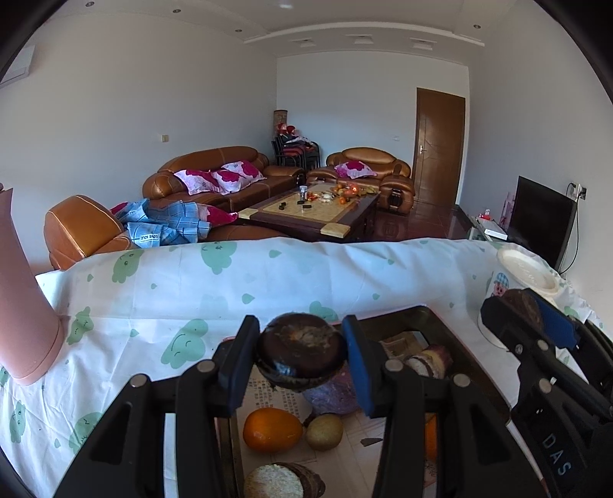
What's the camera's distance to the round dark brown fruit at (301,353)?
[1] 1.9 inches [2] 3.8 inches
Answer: [2] 3.8 inches
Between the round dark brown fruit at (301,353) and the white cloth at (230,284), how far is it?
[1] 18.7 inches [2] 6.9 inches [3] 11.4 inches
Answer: [2] 6.9 inches
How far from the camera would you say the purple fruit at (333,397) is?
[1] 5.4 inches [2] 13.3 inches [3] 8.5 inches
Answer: [1] 5.4 inches
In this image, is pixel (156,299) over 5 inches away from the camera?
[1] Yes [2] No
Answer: [1] Yes
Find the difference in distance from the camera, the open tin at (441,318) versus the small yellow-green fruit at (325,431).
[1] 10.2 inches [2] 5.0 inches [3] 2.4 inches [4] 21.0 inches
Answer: [3] 2.4 inches
